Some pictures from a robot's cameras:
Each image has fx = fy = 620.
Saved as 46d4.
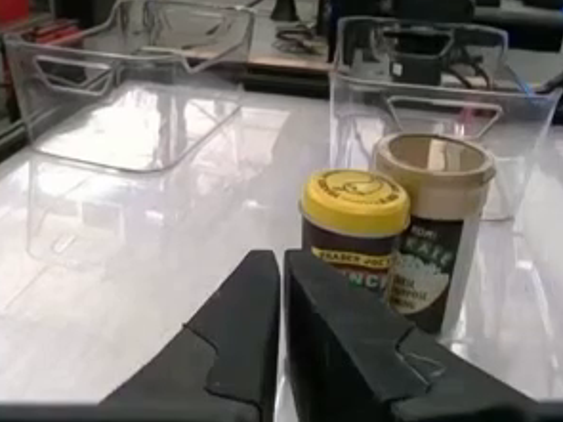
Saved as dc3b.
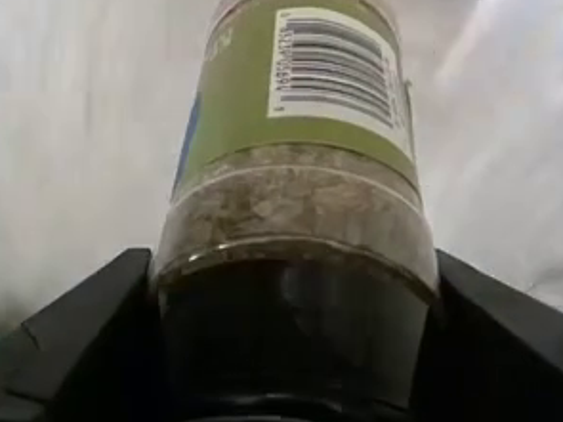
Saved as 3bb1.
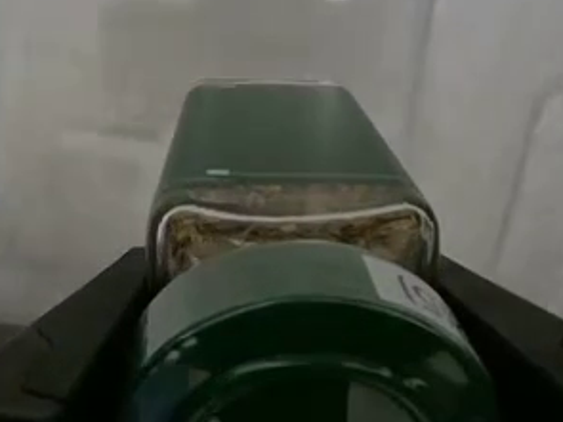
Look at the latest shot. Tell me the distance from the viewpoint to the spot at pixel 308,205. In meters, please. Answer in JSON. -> {"result_m": 0.085}
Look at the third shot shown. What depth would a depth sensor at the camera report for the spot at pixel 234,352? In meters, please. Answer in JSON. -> {"result_m": 0.064}
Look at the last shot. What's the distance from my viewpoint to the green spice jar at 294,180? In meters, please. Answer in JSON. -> {"result_m": 0.087}
